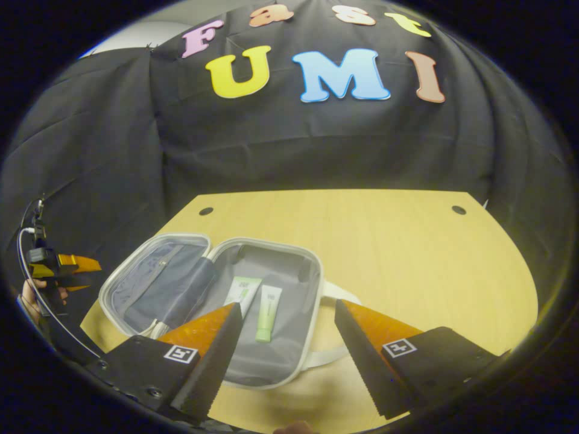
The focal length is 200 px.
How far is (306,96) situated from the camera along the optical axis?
59.6cm

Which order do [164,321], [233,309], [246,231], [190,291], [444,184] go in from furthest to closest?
[444,184], [246,231], [190,291], [164,321], [233,309]

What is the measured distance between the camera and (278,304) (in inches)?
11.41

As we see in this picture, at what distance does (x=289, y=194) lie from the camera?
66.8 cm

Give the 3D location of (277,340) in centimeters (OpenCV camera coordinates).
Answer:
(-1.7, 20.5, 22.8)

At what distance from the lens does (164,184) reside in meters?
0.904

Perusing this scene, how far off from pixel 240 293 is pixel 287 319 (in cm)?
9.9

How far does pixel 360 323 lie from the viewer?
0.327ft

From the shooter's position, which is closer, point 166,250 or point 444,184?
point 166,250

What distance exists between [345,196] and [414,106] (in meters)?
0.512

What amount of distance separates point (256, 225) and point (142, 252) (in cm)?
31.7

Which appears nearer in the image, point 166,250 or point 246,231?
point 166,250

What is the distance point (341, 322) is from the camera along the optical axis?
123mm

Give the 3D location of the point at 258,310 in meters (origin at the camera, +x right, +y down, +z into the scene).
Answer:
(-0.051, 0.175, 0.282)

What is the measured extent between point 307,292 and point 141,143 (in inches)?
42.61

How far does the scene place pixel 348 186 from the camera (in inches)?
29.87

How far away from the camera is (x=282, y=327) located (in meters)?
0.251

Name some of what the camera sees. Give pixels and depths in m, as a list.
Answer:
- wooden table [411, 259]: 0.342 m
- small white suitcase [211, 301]: 0.282 m
